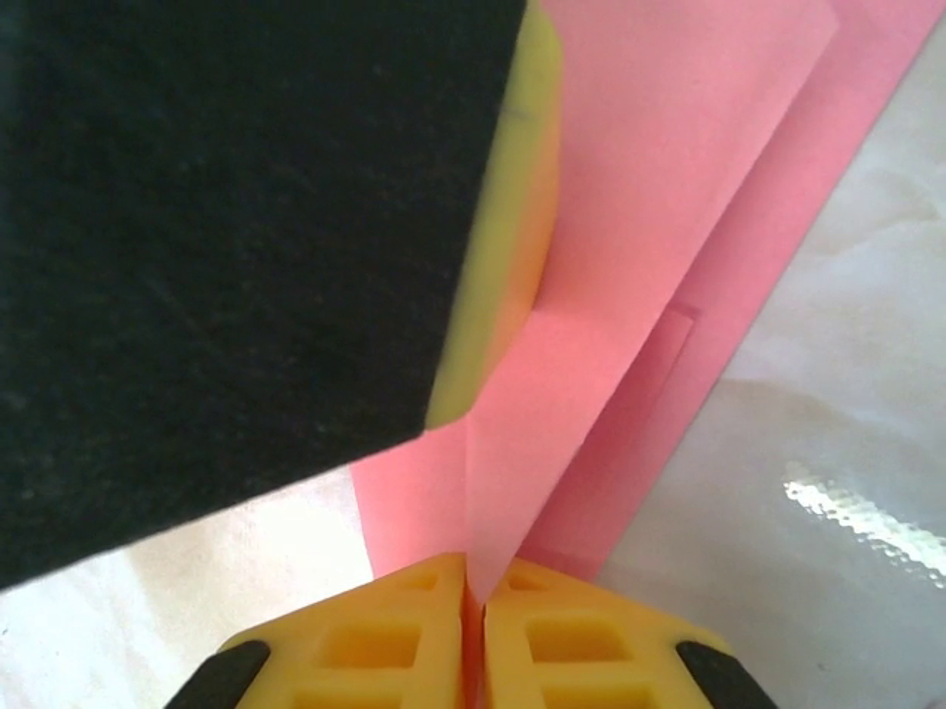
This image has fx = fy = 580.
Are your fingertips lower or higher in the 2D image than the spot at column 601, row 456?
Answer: lower
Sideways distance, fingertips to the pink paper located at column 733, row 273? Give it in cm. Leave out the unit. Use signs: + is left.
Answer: -3.7
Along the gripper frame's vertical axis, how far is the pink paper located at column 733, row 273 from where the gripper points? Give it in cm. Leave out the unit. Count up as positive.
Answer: 4.7
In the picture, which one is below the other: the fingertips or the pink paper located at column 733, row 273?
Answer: the fingertips
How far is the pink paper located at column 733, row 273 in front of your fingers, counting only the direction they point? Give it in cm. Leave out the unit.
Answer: 1.1
